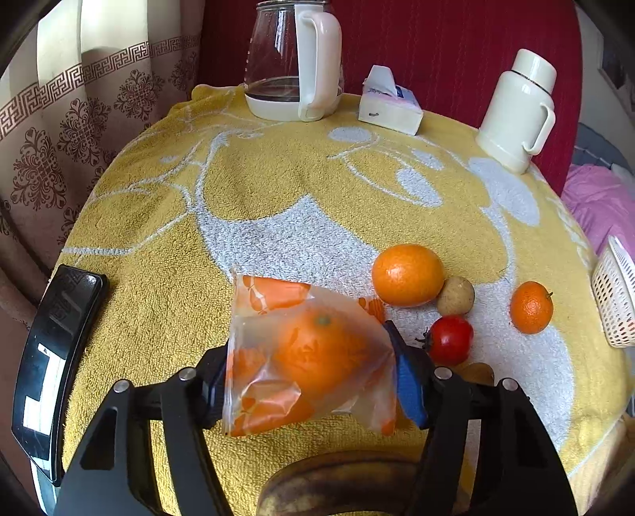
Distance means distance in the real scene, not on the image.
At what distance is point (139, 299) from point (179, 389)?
9.4 cm

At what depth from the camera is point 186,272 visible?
143 mm

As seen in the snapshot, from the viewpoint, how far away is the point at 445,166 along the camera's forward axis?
250 mm

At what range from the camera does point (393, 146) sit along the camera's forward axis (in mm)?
263

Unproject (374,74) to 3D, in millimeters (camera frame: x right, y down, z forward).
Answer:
(100, -318, 316)

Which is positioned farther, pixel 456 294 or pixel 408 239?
pixel 408 239

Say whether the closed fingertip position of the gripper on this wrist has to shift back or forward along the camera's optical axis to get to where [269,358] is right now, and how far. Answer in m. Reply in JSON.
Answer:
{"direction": "back", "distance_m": 0.054}

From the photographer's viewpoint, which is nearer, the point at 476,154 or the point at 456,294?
the point at 456,294

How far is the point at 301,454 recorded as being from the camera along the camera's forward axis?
8.9 cm

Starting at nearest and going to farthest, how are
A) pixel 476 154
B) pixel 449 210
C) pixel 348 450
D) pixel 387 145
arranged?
pixel 348 450 → pixel 449 210 → pixel 387 145 → pixel 476 154

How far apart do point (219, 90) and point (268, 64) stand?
0.109m

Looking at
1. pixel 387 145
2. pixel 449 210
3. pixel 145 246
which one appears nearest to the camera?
pixel 145 246

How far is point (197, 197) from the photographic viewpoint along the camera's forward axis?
0.593ft

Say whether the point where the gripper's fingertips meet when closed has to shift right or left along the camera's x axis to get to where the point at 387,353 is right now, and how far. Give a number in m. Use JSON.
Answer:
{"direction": "right", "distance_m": 0.029}

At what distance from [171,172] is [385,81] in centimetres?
34.8

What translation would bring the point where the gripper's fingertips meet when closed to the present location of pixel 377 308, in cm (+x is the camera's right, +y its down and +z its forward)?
(3.6, -0.8, 0.4)

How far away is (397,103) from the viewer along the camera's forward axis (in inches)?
10.94

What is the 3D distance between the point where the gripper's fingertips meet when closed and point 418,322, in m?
0.064

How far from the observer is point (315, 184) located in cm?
20.5

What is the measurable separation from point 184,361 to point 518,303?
0.221 meters

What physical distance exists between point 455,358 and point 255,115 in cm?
37.6

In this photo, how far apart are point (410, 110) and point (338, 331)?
335 mm

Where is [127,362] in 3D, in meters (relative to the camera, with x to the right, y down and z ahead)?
(-0.107, 0.057, 0.100)

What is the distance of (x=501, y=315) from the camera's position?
5.62 inches

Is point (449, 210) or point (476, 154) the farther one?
point (476, 154)

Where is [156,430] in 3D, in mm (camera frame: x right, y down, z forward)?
(-80, 85, 82)

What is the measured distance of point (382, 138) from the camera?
0.278 meters
